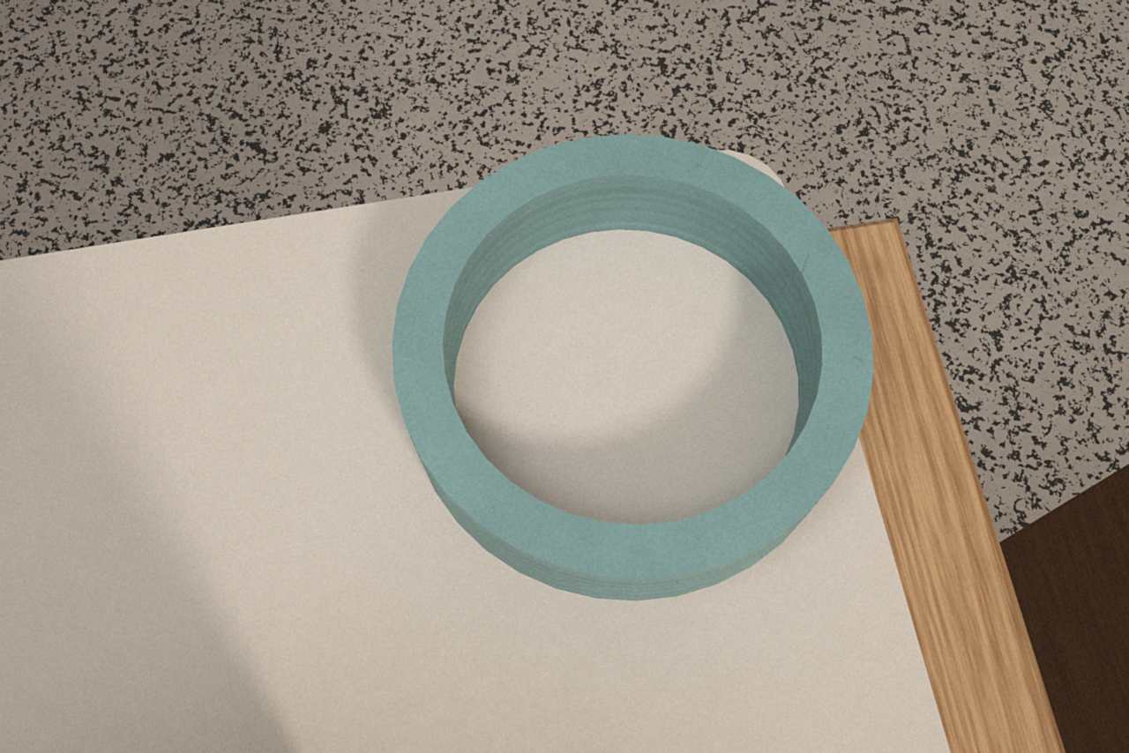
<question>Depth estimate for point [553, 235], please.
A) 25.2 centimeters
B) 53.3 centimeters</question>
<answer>A</answer>
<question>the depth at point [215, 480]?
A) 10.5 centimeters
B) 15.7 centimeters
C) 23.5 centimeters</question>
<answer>C</answer>
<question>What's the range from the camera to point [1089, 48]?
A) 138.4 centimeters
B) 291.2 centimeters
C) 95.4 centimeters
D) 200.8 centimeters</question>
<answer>A</answer>
